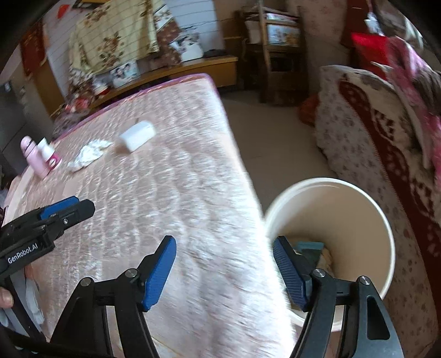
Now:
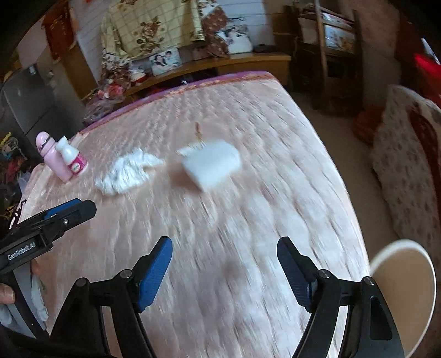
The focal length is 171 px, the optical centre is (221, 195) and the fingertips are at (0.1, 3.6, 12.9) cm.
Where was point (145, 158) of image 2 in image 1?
[101, 142]
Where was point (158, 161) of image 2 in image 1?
[109, 143]
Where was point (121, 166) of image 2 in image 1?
[85, 149]
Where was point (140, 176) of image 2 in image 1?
[97, 153]
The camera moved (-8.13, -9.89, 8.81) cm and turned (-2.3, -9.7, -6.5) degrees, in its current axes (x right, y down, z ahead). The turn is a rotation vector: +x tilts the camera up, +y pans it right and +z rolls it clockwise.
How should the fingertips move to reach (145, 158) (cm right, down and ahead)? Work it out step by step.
Match in image 1: (101, 142)
Lens distortion: too large to triangulate
Depth ≈ 24.1 cm
Right of the camera ≈ -11.8 cm
Down from the camera ≈ -5.8 cm
Offset = (right, down, depth) - fingertips = (-11.8, -5.8, 24.1) - (0.1, 3.6, 12.9) = (-11.9, -9.4, 11.2) cm
Between the fingers? no
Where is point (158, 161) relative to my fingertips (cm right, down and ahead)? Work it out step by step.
Match in image 1: (109, 143)
Lens distortion: too large to triangulate
Depth ≈ 24.7 cm
Right of the camera ≈ -9.8 cm
Down from the camera ≈ -5.3 cm
Offset = (right, down, depth) - fingertips = (-9.8, -5.3, 24.7) - (0.1, 3.6, 12.9) = (-9.9, -8.9, 11.8) cm
Between the fingers? no
